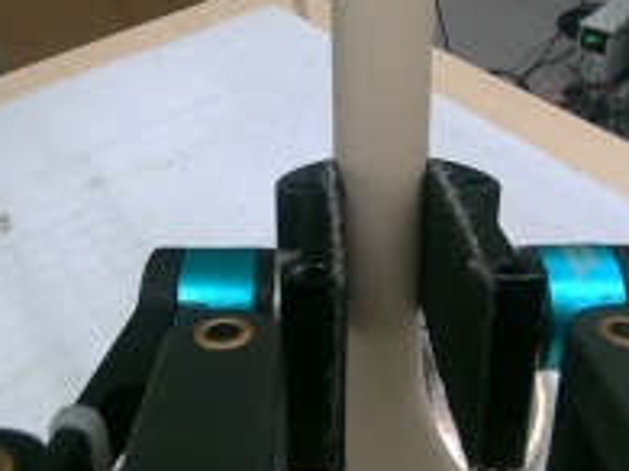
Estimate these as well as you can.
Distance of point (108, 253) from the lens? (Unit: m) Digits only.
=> 0.455
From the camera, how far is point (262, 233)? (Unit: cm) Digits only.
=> 45.3
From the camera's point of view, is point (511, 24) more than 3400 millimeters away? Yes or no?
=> No.
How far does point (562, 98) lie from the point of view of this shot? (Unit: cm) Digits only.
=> 171.6
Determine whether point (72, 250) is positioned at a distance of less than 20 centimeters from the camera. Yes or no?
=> No.
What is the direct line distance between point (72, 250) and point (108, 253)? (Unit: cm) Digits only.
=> 2.6
